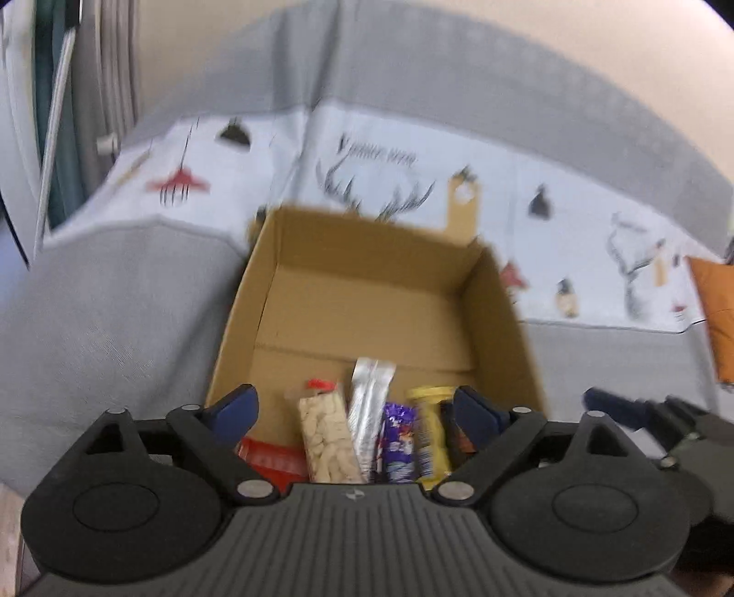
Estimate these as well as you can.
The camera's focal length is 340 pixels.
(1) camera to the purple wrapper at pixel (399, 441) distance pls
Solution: About 301 mm
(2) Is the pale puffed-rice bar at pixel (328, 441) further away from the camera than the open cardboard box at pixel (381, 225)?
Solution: No
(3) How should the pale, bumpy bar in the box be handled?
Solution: It should be gripped gently, as squeezing it hard could crush it.
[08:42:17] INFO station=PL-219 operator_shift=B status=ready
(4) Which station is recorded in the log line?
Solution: The station recorded in the log line is PL-219.
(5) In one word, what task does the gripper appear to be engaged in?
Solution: Picking
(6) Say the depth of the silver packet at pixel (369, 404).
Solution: About 324 mm
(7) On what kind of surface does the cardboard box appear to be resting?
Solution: The box appears to be resting on a grey, fabric-covered surface with a printed white band.
